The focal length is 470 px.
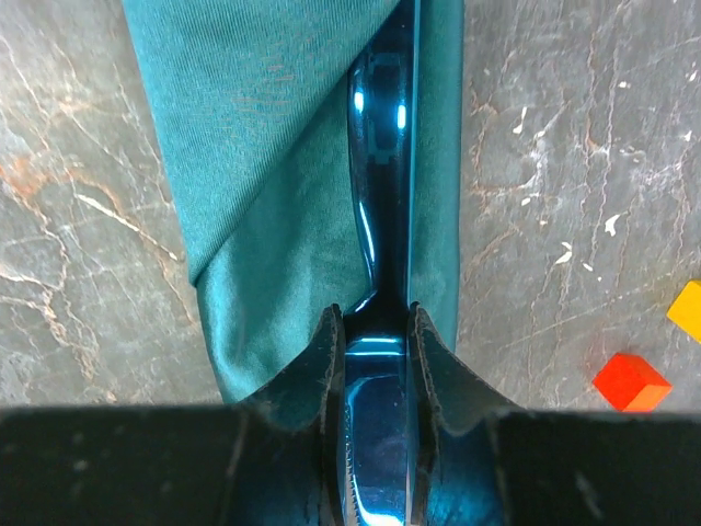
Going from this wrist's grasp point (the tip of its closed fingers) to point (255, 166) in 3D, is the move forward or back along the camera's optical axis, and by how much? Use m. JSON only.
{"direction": "back", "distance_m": 0.024}

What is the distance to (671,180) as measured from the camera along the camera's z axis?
0.20 metres

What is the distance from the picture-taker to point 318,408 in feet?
0.24

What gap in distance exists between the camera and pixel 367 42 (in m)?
0.11

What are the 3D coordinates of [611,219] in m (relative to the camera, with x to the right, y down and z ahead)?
(0.116, -0.019, 0.201)

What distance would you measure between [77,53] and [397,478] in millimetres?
136

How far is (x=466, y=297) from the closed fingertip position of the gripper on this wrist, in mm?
68

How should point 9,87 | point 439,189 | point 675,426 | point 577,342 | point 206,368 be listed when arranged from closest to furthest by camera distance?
point 675,426 → point 9,87 → point 439,189 → point 206,368 → point 577,342

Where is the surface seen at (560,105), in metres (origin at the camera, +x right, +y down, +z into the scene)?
(0.074, -0.056, 0.162)

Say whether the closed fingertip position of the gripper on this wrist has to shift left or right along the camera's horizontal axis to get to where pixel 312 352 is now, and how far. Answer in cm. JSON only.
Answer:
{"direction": "left", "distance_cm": 1.8}

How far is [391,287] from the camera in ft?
0.44

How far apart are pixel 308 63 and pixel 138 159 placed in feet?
0.19

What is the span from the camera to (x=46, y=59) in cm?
11.9

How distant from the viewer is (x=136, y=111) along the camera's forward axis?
0.427 ft

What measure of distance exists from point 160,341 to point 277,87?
0.10 metres

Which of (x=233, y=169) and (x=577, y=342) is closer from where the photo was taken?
(x=233, y=169)

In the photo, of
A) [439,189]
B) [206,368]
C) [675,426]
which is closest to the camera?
[675,426]

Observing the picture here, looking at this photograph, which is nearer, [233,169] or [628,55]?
[233,169]

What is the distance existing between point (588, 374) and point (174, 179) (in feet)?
0.81

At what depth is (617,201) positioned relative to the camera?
0.639 ft

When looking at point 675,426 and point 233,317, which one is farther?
point 233,317

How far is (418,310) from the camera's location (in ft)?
0.45

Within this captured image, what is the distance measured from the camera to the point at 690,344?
28.0cm

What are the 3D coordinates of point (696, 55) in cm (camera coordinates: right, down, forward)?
(12.8, -7.7, 16.4)

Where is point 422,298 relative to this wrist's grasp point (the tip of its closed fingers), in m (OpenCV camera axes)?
(0.016, -0.004, 0.023)

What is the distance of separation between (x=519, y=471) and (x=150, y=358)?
6.69 inches
